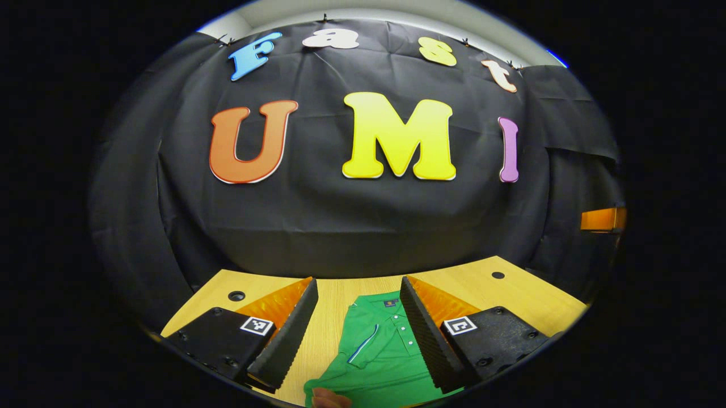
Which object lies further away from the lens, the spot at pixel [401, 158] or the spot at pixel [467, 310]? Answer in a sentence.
The spot at pixel [401, 158] is more distant.
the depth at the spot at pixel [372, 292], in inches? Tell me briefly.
About 17.0 inches.
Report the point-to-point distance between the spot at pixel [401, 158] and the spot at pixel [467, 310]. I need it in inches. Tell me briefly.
approx 17.4 inches
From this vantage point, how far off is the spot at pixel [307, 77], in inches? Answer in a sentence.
It's 16.5 inches away.
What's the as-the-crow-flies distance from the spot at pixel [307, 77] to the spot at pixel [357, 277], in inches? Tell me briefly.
Approximately 29.1 inches.
